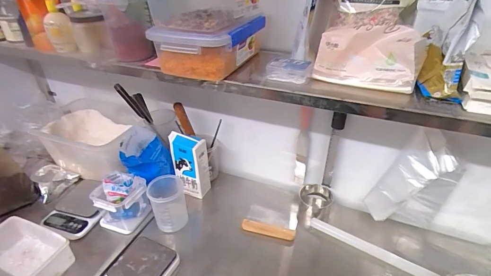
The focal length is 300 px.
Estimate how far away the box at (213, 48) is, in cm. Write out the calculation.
Endpoints: (145, 37), (265, 24)
Physical size ≈ 26.0 cm
Size in pixels = sqrt((265 - 145)^2 + (37 - 24)^2) = 121 px
Distance = focal length * physical size / size in pixels = 300 * 26.0 / 121 = 64.5 cm
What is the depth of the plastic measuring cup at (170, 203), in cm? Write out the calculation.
Endpoints: (162, 175), (172, 232)
Physical size ≈ 16.6 cm
Size in pixels = sqrt((172 - 162)^2 + (232 - 175)^2) = 58 px
Distance = focal length * physical size / size in pixels = 300 * 16.6 / 58 = 85.9 cm
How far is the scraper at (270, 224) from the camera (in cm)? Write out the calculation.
Endpoints: (241, 222), (297, 222)
Physical size ≈ 16.5 cm
Size in pixels = 297 - 241 = 56 px
Distance = focal length * physical size / size in pixels = 300 * 16.5 / 56 = 88.4 cm
